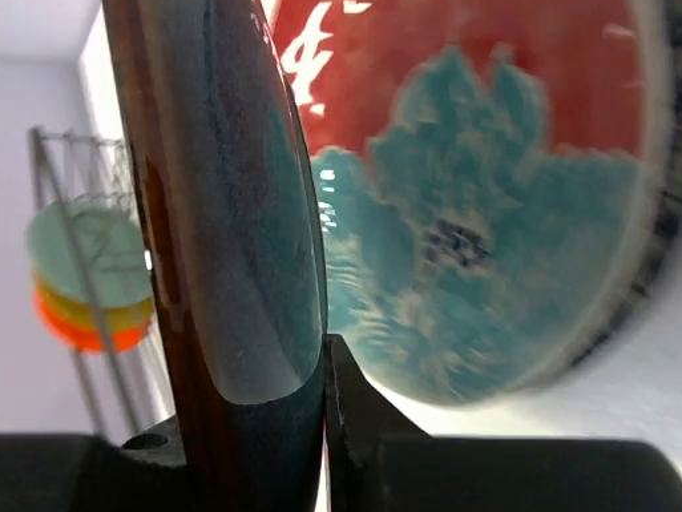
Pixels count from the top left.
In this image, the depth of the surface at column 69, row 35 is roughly 0.754 meters.
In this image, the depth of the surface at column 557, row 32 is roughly 0.160 meters.
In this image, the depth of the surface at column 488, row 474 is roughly 0.032 meters.
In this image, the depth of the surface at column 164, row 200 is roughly 0.060 meters.
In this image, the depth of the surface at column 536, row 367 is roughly 0.177 meters.
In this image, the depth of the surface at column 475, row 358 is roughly 0.200 meters.
